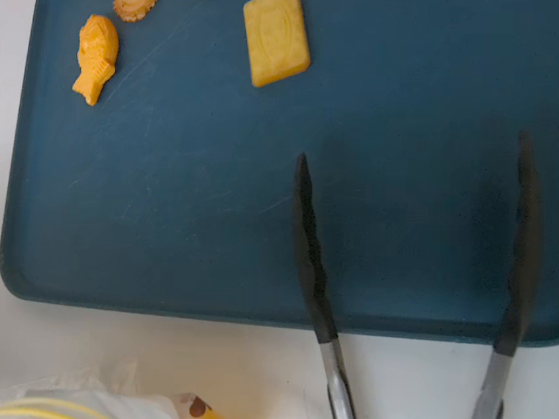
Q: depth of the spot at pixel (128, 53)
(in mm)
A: ~335 mm.
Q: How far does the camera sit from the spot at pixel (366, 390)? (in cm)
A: ~24.2 cm.
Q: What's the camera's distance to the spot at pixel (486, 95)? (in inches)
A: ~10.4 in.
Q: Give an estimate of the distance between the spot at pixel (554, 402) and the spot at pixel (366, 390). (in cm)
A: ~7.9 cm.
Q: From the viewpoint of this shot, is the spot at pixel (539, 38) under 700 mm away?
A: Yep.
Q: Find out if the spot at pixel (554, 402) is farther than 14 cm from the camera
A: Yep.
